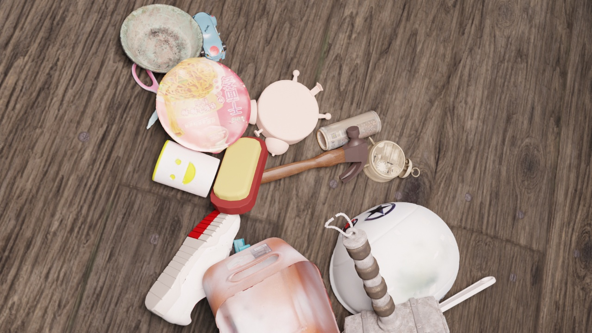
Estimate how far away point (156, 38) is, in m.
0.832
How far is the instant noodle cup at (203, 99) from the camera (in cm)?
83.5
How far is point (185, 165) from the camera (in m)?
0.773
